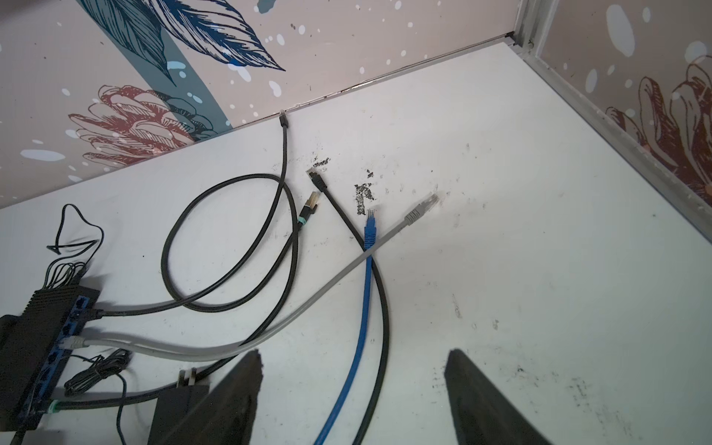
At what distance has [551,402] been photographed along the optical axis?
187 mm

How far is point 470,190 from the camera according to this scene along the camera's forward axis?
0.958 feet

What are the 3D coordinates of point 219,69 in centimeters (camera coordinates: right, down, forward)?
(-23.4, -24.1, 43.2)

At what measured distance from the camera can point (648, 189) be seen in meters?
0.248

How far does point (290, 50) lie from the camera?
1.399 feet

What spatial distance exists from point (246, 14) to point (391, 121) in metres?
0.270

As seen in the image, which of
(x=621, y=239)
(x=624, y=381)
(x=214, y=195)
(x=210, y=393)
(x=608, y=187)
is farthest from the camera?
(x=214, y=195)

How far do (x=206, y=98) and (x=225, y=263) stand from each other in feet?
1.044

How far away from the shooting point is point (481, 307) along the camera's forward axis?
9.02 inches

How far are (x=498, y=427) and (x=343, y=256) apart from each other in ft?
0.752

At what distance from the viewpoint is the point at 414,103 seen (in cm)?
39.2

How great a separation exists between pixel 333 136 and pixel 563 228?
31.1cm

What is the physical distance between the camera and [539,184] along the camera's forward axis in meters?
0.277

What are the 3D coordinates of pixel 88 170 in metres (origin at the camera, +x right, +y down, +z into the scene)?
(-0.564, -0.097, 0.527)

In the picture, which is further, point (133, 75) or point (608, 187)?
point (133, 75)

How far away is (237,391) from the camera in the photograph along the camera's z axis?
75mm

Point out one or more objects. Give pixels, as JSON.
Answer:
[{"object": "switch", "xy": [35, 331]}]

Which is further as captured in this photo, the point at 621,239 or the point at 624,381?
the point at 621,239
